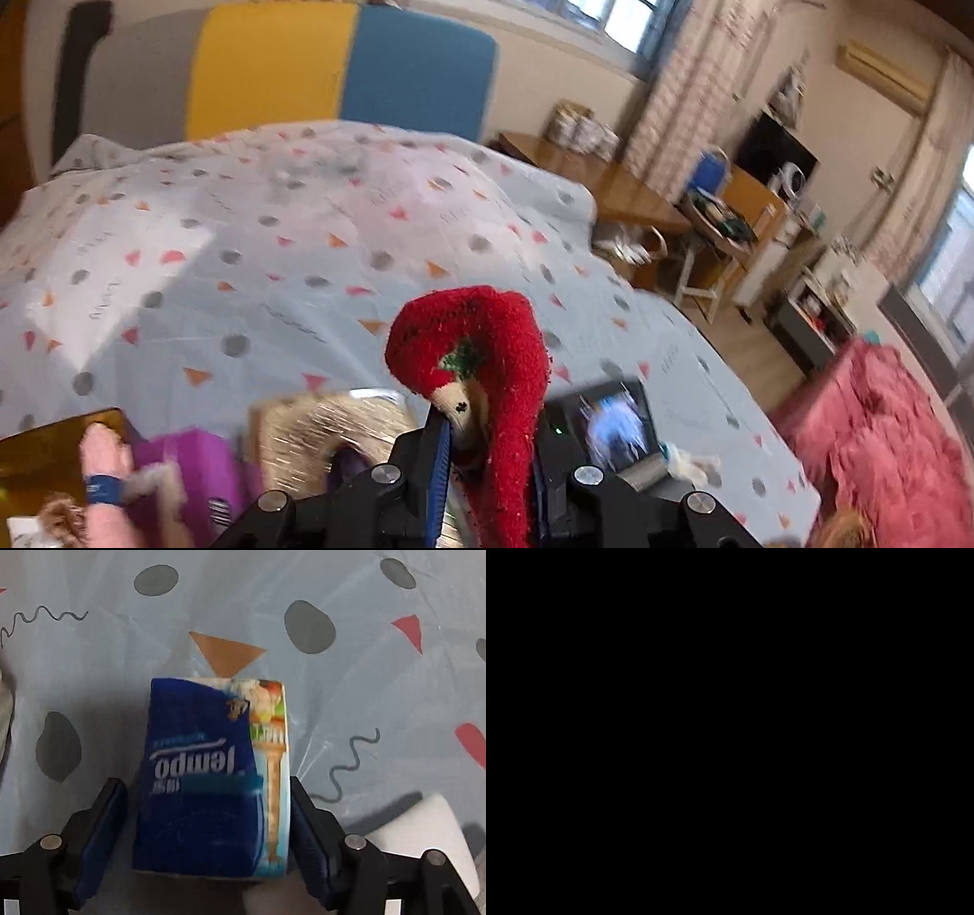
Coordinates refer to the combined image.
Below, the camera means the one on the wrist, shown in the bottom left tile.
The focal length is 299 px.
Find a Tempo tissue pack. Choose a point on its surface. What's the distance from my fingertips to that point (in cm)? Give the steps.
Where the fingertips would meet: at (201, 786), depth: about 12.9 cm
Tempo tissue pack: at (214, 777), depth: about 9.4 cm
Forward = object depth - fingertip depth = 9.4 - 12.9 = -3.5 cm
Right of the fingertips: about 0.4 cm
Down from the fingertips: about -1.3 cm
Straight-line distance = sqrt(forward^2 + right^2 + down^2) = sqrt((-3.5)^2 + 0.4^2 + (-1.3)^2) = 3.8 cm
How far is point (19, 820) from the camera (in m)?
0.115
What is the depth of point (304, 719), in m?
0.128
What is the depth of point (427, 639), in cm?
14.3
